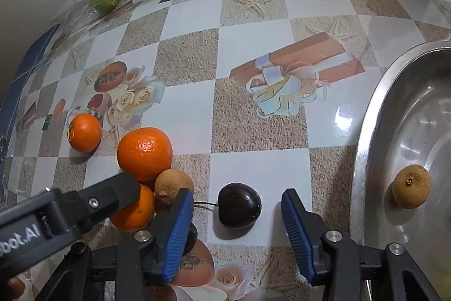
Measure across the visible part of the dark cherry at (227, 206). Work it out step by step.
Real span ≈ 2.6 cm
Edge pixels: (219, 220), (243, 183)
Apparent span = √((243 − 219)² + (220 − 183)²) = 44 px
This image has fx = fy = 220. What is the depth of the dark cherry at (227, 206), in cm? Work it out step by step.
Distance from the camera = focal length × real span / apparent span = 220 × 2.6 / 44 = 13.0 cm
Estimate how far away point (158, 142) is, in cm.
13.8
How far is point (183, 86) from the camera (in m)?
0.180
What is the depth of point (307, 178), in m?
0.131
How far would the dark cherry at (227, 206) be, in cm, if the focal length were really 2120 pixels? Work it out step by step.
Distance from the camera = focal length × real span / apparent span = 2120 × 2.6 / 44 = 125.3 cm
